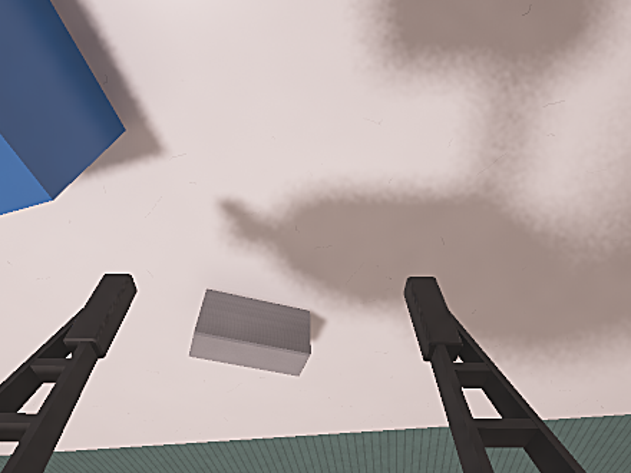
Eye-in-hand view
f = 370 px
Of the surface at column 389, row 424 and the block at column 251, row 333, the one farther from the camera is the surface at column 389, row 424.
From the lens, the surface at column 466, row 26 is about 14.5 cm away.
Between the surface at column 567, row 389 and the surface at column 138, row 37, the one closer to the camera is the surface at column 138, row 37.
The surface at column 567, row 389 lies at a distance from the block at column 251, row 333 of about 25.8 cm.
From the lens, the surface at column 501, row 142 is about 17.5 cm away.
